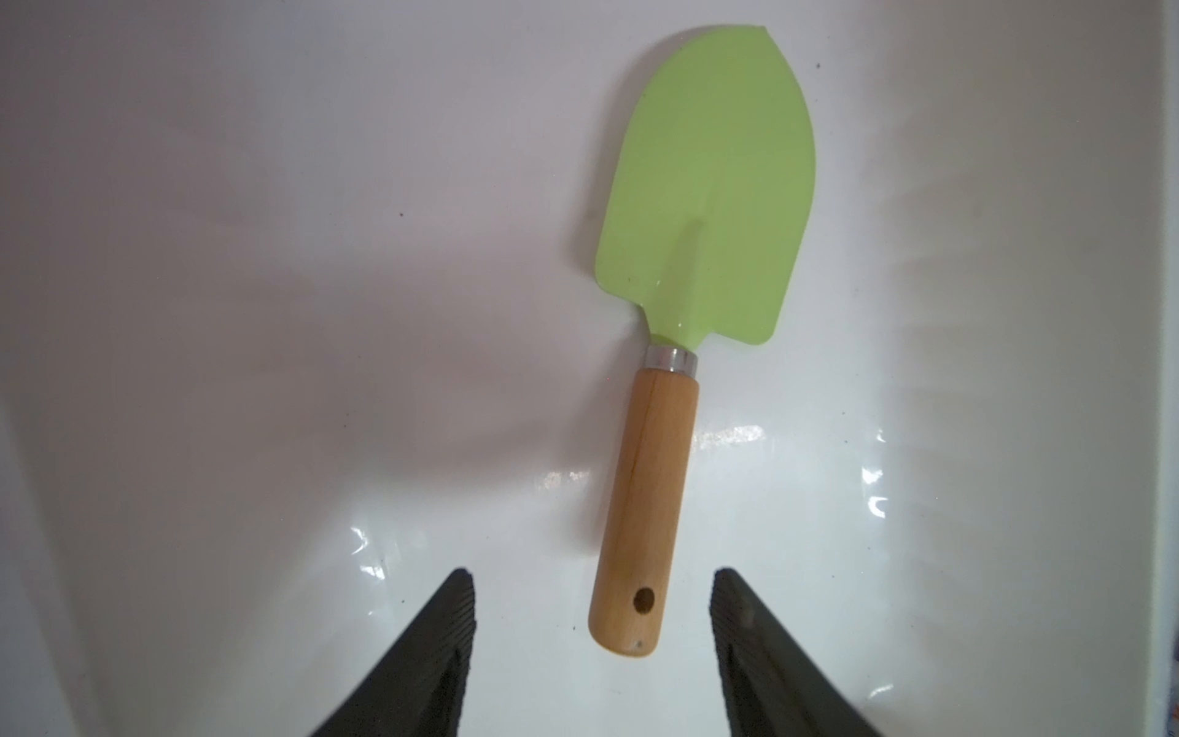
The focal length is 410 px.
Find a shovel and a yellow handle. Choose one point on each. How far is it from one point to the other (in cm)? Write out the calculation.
Shovel: pixel (714, 177), depth ≈ 13.3 cm
Yellow handle: pixel (628, 600), depth ≈ 12.6 cm
Difference across the image ≈ 12.7 cm
Depth difference = 13.3 - 12.6 = 0.7 cm
Distance = √(difference across the image² + depth difference²) = √(12.7² + 0.7²) = 12.7 cm
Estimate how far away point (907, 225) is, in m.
0.136
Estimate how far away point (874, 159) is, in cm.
13.8
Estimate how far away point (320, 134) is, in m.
0.129
